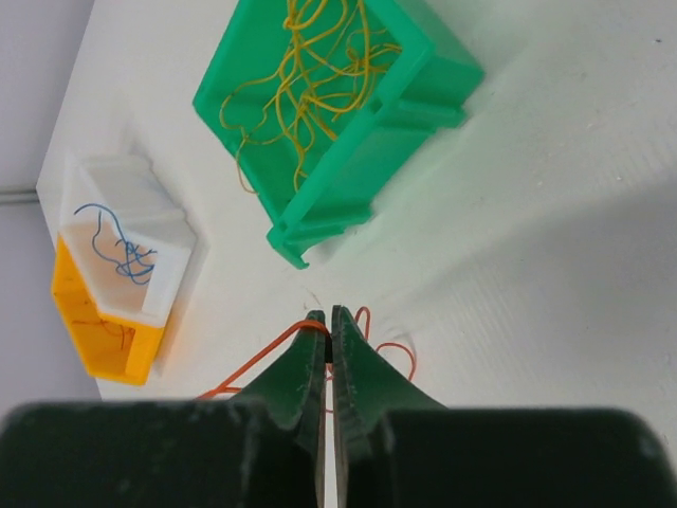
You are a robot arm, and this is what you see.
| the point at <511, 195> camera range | 25 cm |
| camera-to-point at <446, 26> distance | 25 cm |
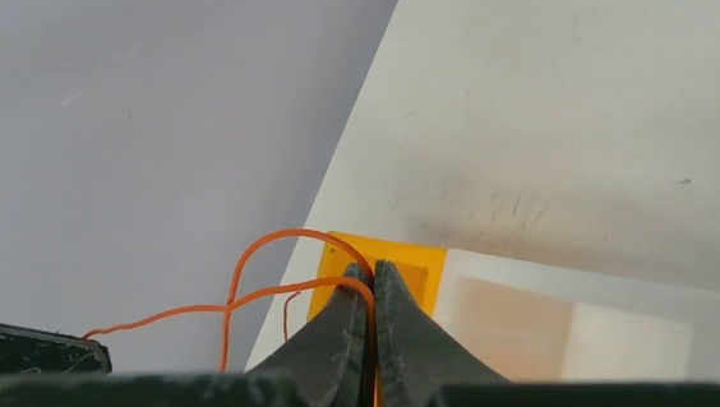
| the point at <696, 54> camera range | 25 cm |
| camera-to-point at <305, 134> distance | 61 cm |
